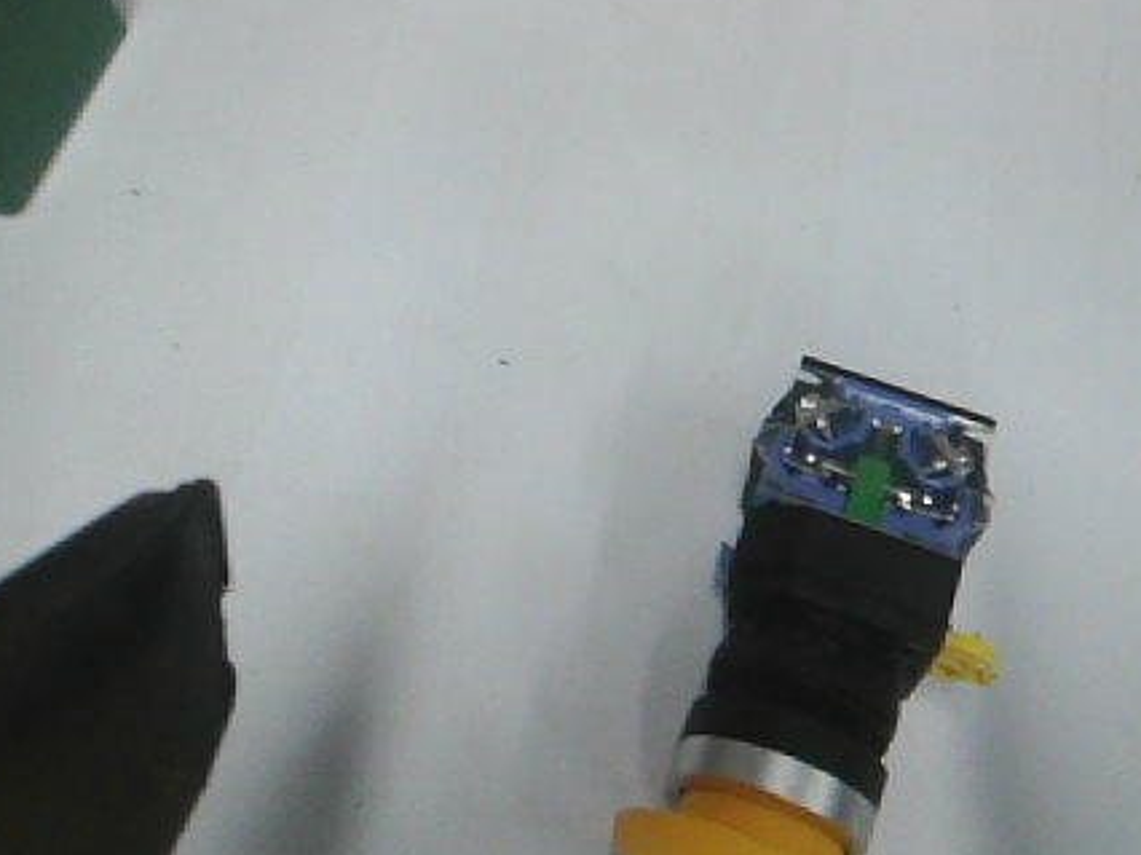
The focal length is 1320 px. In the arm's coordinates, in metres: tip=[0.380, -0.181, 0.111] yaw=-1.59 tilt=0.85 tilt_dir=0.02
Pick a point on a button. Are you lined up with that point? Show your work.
Button: at (831, 687)
Going straight down, the gripper lands at: (697, 762)
Error right in the image ≈ 0.019 m
Error up in the image ≈ 0.009 m
Image right, in the arm's axes = (cos(yaw), sin(yaw)) = (cos(-1.59), sin(-1.59)) = (-0.019, -1.000)
Image up, in the arm's axes = (-sin(yaw), cos(yaw)) = (1.000, -0.019)
Move = error right × image right + error up × image up = 0.019 × (-0.019, -1.000) + 0.009 × (1.000, -0.019) = (0.009, -0.019) m
Target = tip + move = (0.380, -0.181) + (0.009, -0.019) = (0.389, -0.200) m
Distance to move = √(0.009² + (-0.019)²) = 0.021 m
Lined up (within 0.02 m)? 0.021 ≥ 0.02, so no
